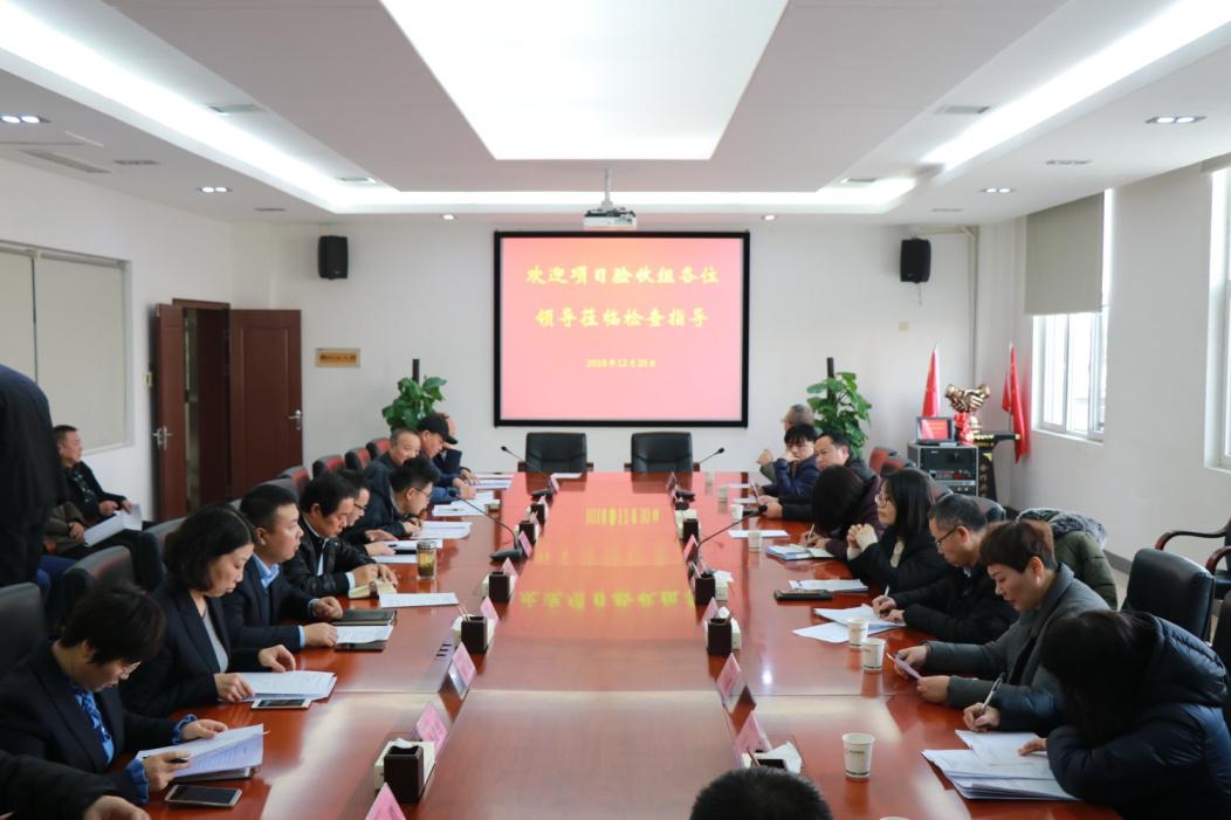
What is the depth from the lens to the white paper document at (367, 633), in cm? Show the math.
Opposite edges: (336, 635), (391, 634)
Physical span across the view ≈ 17.2 cm
Apparent span = √((391 − 336)² + (635 − 634)²) = 55 px
Focal length ≈ 1060 px
Distance = focal length × physical span / apparent span = 1060 × 17.2 / 55 = 331.5 cm
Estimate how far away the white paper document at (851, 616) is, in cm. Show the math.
Opposite edges: (816, 608), (895, 628)
Physical span across the view ≈ 27.7 cm
Apparent span = √((895 − 816)² + (628 − 608)²) = 81 px
Distance = focal length × physical span / apparent span = 1060 × 27.7 / 81 = 362.5 cm
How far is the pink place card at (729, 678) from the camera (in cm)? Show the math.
Opposite edges: (733, 653), (728, 710)
Physical span across the view ≈ 15.1 cm
Apparent span = √((733 − 728)² + (710 − 653)²) = 57 px
Distance = focal length × physical span / apparent span = 1060 × 15.1 / 57 = 280.8 cm
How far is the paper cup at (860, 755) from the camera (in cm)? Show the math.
Opposite edges: (858, 732), (858, 779)
Physical span across the view ≈ 9.9 cm
Apparent span = 779 − 732 = 47 px
Distance = focal length × physical span / apparent span = 1060 × 9.9 / 47 = 223.3 cm
